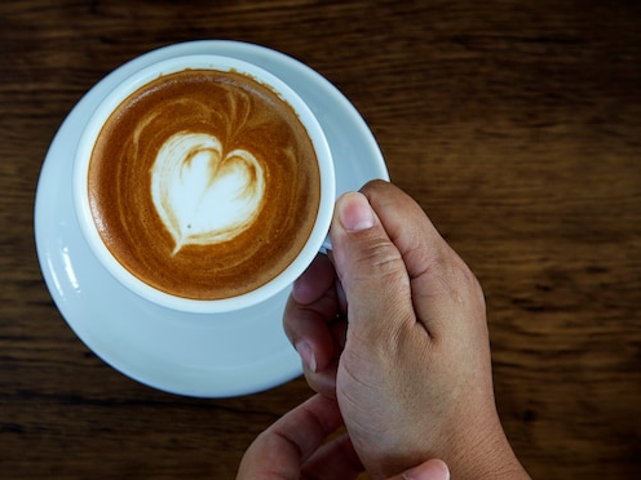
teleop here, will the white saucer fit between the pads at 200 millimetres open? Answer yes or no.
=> yes
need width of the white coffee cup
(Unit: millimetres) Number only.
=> 102
